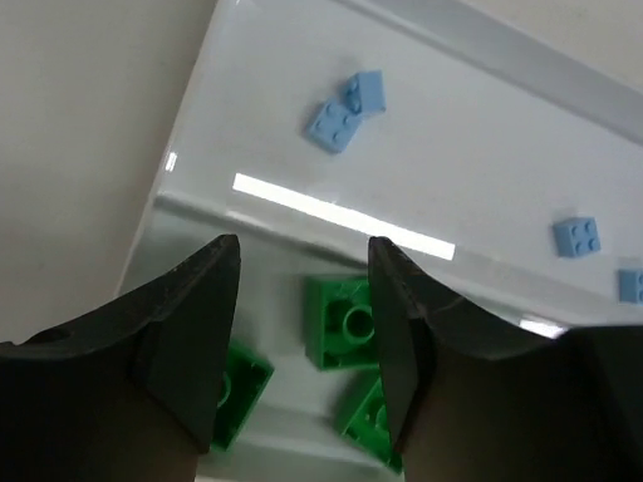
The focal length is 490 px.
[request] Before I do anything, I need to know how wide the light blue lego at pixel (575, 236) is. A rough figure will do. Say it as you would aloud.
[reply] two centimetres
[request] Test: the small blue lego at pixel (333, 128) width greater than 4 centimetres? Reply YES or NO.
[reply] NO
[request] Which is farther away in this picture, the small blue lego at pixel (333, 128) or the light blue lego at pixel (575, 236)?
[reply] the light blue lego
